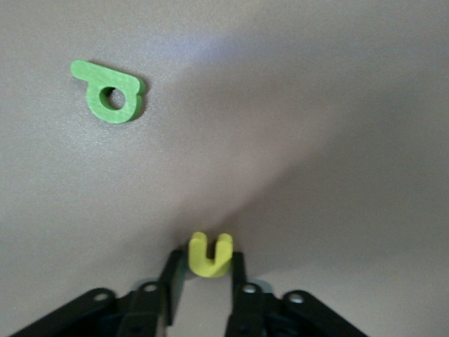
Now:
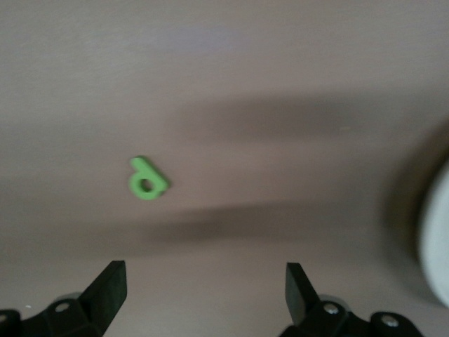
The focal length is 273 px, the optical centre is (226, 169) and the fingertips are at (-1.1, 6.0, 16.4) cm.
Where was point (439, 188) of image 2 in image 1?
out of view
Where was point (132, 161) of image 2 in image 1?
[76, 64]
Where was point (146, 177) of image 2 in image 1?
[109, 84]
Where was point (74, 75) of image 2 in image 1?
out of view
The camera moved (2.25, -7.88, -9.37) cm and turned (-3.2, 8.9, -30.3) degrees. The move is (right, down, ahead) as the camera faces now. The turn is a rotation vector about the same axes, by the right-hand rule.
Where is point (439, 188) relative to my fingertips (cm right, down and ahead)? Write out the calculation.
Match in image 1: out of view, so can't triangulate
Estimated depth ≈ 18.4 cm
Right of the camera ≈ 14.6 cm
Down from the camera ≈ 1.3 cm
From the fingertips = (right, down, depth) - fingertips = (14.6, 1.3, 18.4) - (-1.1, 6.0, 16.4) = (15.7, -4.7, 2.0) cm
Would closing now pinch that exact spot? no
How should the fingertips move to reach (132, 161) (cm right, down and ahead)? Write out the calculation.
Match in image 1: (76, 64)
Lens distortion: small
With the camera's turn undone = (76, 64) rotated by (3.2, -8.9, 30.3) degrees = (102, -45)
Disparity in y = -45 - 161 = -206 px
Pixels from centre = -45 - 169 = -214 px
Depth = (focal length × move down - pixels from centre × move ahead) / disparity = (273 × (-7.88) - (-214) × (-9.37)) / (-206) = (-2151.24 - 2005.18) / (-206) = -4156.42 / (-206) = 20.2 cm
Right of the camera = (x - centre x) × depth / focal length = (132 - 226) × 20.2 / 273 = -7.0 cm
Down from the camera = (y - centre y) × depth / focal length = (161 - 169) × 20.2 / 273 = -0.6 cm
From the fingertips = (right, down, depth) - fingertips = (-7.0, -0.6, 20.2) - (-1.1, 6.0, 16.4) = (-5.9, -6.6, 3.8) cm
Would closing now pinch that exact spot? no
